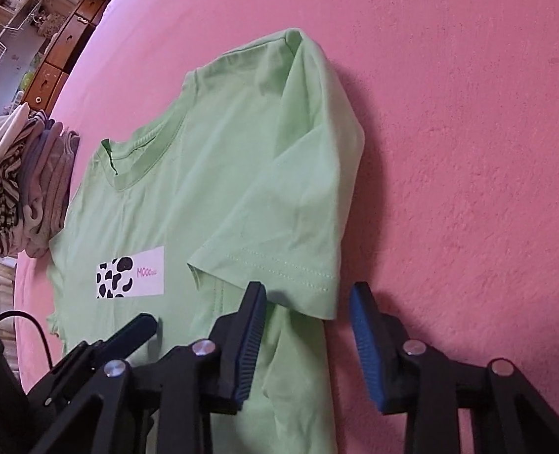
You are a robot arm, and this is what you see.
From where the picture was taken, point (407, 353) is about 2.9 inches away.
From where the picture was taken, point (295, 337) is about 5.1 inches away.
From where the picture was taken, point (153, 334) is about 7.6 inches away.
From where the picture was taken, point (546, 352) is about 3.0 inches away.
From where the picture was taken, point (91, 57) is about 27.2 inches away.
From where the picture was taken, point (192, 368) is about 2.8 inches away.
